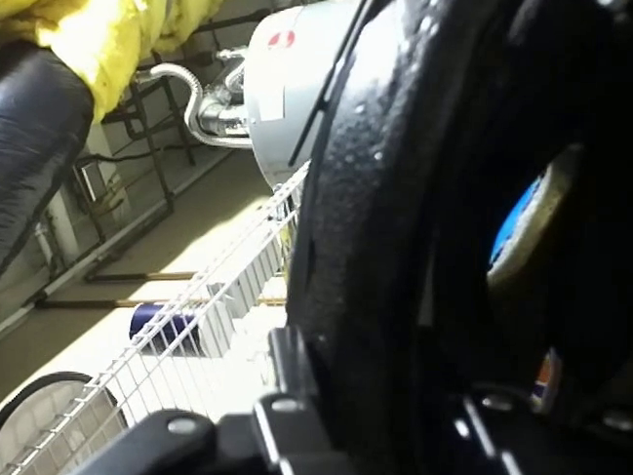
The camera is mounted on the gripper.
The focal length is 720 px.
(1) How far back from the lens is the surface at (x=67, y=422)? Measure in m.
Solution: 0.772
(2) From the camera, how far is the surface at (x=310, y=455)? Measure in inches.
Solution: 4.1
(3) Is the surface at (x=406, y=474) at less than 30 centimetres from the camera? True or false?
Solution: True
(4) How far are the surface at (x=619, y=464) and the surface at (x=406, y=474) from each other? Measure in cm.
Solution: 3.8
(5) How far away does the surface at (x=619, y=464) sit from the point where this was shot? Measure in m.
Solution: 0.121
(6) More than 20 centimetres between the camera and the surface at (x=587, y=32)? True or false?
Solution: False
